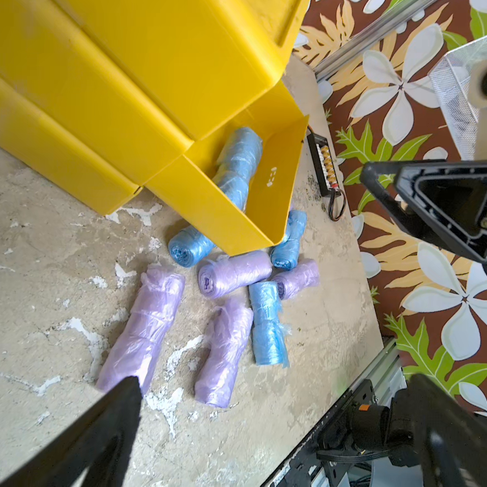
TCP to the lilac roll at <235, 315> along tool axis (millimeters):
184
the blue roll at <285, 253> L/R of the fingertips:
right
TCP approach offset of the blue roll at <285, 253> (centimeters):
30.6
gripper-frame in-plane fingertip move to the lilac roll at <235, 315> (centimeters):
left: 4.9, down: 13.6
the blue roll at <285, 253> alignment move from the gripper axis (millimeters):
right: 11, down: 131
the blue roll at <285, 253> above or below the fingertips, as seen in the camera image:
above
